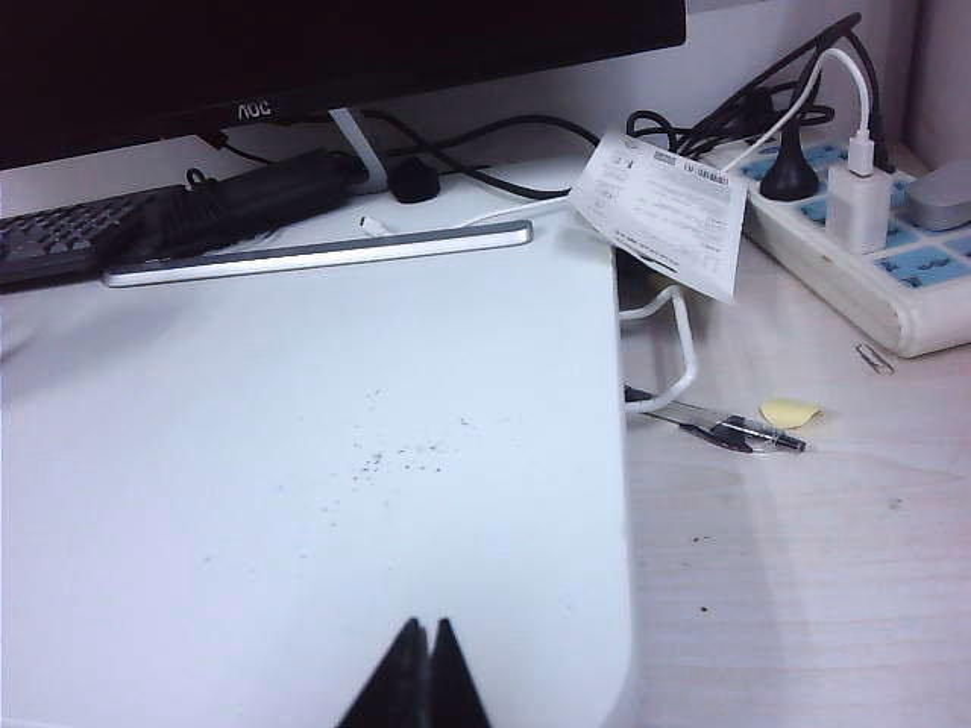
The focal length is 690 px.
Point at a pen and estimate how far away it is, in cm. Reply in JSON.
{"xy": [721, 429], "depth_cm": 33.6}
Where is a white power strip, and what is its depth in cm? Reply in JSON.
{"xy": [895, 273], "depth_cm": 36.2}
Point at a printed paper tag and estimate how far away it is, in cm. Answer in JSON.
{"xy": [663, 207], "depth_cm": 41.7}
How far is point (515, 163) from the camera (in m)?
0.590
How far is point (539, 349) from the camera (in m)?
0.315
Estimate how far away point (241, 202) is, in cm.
50.3
